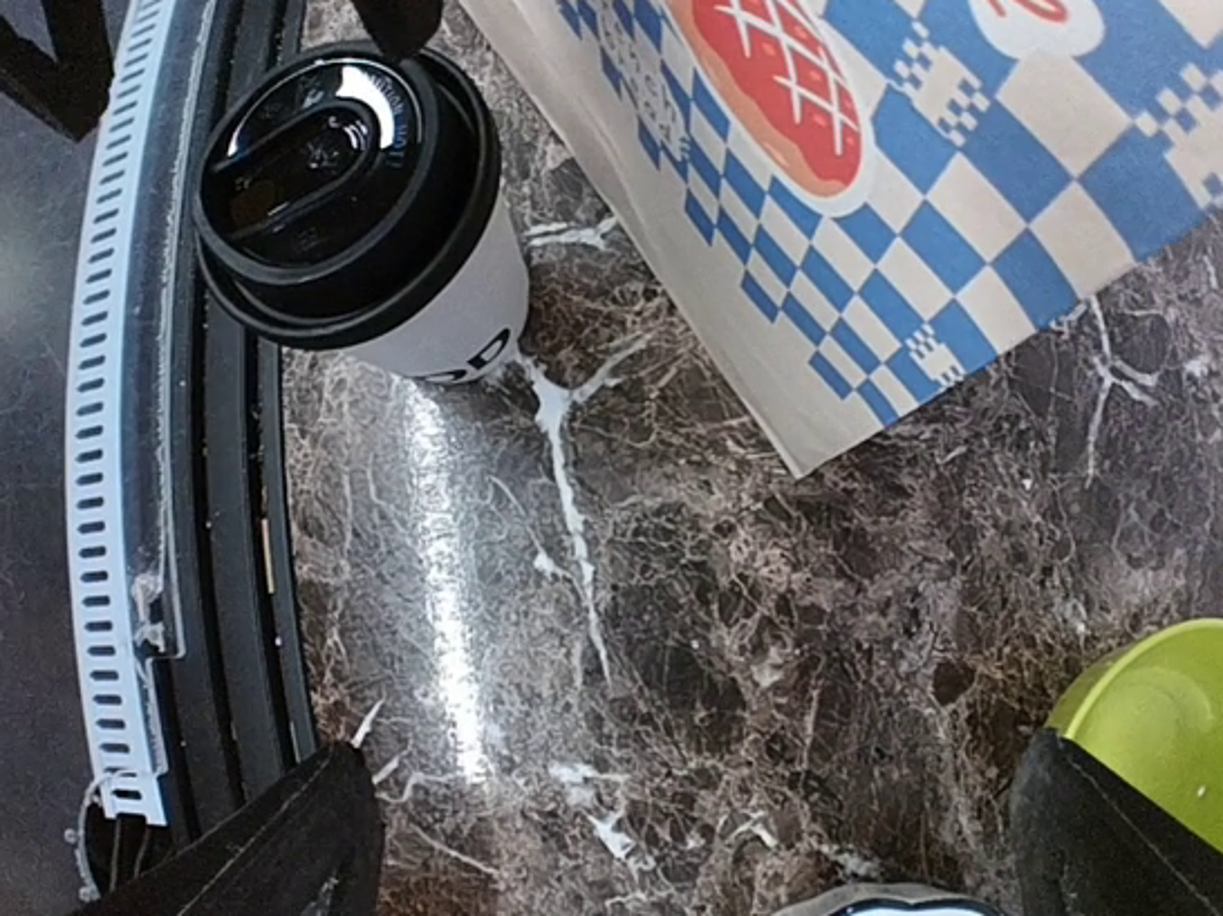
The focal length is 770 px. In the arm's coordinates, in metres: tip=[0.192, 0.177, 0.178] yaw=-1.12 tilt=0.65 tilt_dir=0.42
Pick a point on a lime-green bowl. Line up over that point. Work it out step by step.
Lime-green bowl: at (1188, 731)
Spot straight below the gripper: (691, 654)
Offset right in the picture ≈ 0.193 m
Offset up in the picture ≈ -0.044 m
Picture right, in the arm's axes = (cos(yaw), sin(yaw)) = (cos(-1.12), sin(-1.12)) = (0.436, -0.900)
Picture up, in the arm's axes = (-sin(yaw), cos(yaw)) = (0.900, 0.436)
Move = offset right × picture right + offset up × picture up = 0.193 × (0.436, -0.900) + (-0.044) × (0.900, 0.436) = (0.045, -0.193) m
New position = tip + move = (0.192, 0.177) + (0.045, -0.193) = (0.237, -0.016) m
Length of the move = √(0.045² + (-0.193)²) = 0.198 m
Lined up to begin with (within 0.02 m)? 0.198 ≥ 0.02, so no
